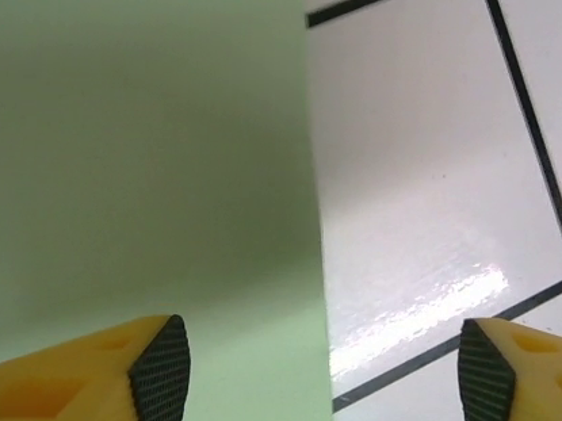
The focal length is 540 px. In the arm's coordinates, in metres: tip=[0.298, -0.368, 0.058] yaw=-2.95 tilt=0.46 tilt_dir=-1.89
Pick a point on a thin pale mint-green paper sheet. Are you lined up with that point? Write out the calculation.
Thin pale mint-green paper sheet: at (96, 142)
Where the gripper would land: (277, 263)
Error right in the picture ~ -0.044 m
Error up in the picture ~ 0.033 m
Picture right, in the arm's axes = (cos(yaw), sin(yaw)) = (cos(-2.95), sin(-2.95)) = (-0.982, -0.190)
Picture up, in the arm's axes = (-sin(yaw), cos(yaw)) = (0.190, -0.982)
Move = error right * picture right + error up * picture up = -0.044 * (-0.982, -0.190) + 0.033 * (0.190, -0.982) = (0.049, -0.024) m
New position = tip + move = (0.298, -0.368) + (0.049, -0.024) = (0.347, -0.392) m
Length of the move = sqrt(0.049**2 + (-0.024)**2) = 0.055 m
Lined up (within 0.02 m)? 0.055 >= 0.02, so no
